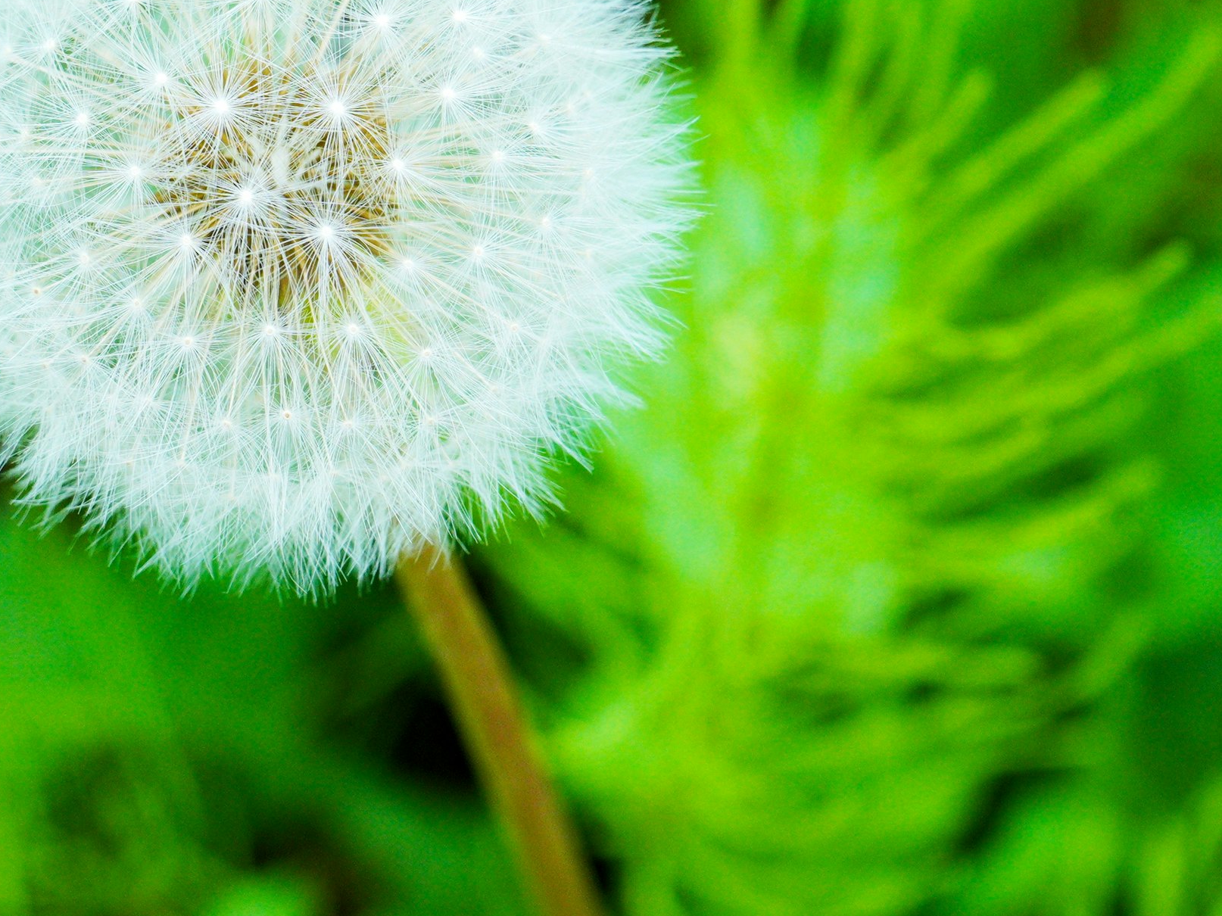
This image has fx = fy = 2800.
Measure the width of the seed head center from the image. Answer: 0.014 metres
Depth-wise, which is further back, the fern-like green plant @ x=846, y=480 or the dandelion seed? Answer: the fern-like green plant
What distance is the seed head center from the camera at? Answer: 0.148 metres
